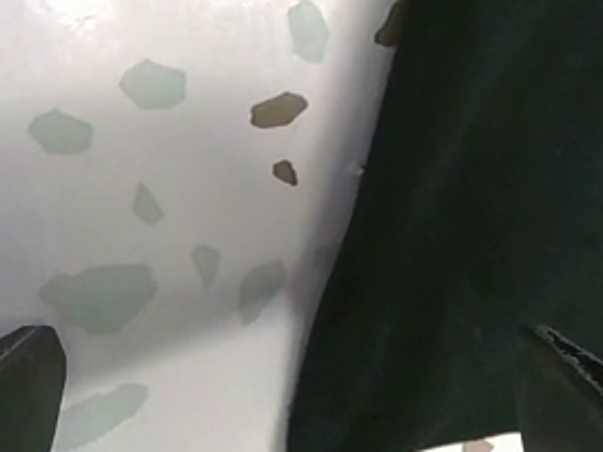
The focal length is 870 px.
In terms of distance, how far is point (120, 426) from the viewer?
169 millimetres

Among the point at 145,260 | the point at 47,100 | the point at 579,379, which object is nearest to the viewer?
the point at 579,379

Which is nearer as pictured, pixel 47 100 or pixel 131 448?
pixel 47 100

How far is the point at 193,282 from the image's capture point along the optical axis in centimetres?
16.0

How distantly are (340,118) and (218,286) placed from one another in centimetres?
3.9

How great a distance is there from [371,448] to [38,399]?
3.15 inches

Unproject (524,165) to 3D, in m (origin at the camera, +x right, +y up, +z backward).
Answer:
(0.045, 0.012, -0.171)

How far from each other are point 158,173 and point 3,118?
2.7 cm

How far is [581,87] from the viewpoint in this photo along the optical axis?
168 mm

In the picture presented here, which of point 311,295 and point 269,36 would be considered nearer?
point 269,36

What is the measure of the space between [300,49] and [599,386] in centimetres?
7.3

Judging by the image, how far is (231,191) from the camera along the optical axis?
15.4 cm

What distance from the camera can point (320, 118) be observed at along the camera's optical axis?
0.506 ft

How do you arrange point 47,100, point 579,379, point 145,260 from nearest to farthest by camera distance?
point 579,379
point 47,100
point 145,260

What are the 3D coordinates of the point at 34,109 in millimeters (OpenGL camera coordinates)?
(-41, 18, -133)

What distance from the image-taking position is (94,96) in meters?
0.136

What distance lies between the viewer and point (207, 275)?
0.161 m

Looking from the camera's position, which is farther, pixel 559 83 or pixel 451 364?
pixel 451 364

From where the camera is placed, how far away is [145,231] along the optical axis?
0.151 meters

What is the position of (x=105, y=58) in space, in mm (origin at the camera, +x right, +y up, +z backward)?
(-30, 26, -134)

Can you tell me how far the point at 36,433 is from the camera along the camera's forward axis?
0.136 m

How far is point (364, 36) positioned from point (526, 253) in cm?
6.2

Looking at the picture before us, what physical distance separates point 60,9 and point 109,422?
0.080 metres
